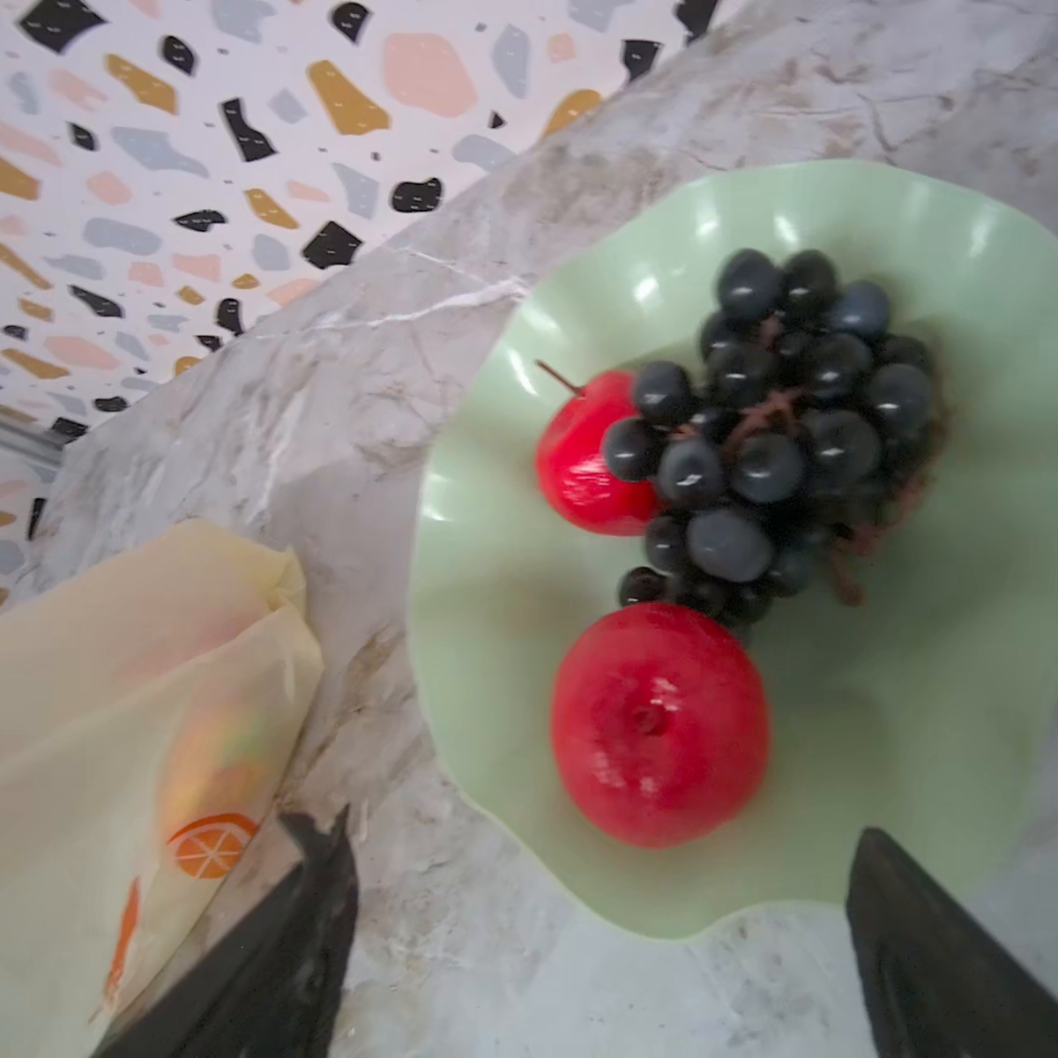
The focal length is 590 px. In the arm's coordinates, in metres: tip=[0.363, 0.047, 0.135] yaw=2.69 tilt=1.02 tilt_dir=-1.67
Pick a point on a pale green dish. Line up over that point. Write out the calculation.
Pale green dish: at (1052, 548)
Going straight down, the gripper lands at: (745, 858)
Error right in the picture ≈ 0.082 m
Error up in the picture ≈ 0.064 m
Picture right, in the arm's axes = (cos(yaw), sin(yaw)) = (cos(2.69), sin(2.69)) = (-0.900, 0.436)
Picture up, in the arm's axes = (-sin(yaw), cos(yaw)) = (-0.436, -0.900)
Move = error right · picture right + error up · picture up = 0.082 · (-0.900, 0.436) + 0.064 · (-0.436, -0.900) = (-0.102, -0.022) m
New position = tip + move = (0.363, 0.047) + (-0.102, -0.022) = (0.261, 0.025) m
Distance to move = √((-0.102)² + (-0.022)²) = 0.104 m
Lined up already (within 0.02 m)? 0.104 ≥ 0.02, so no
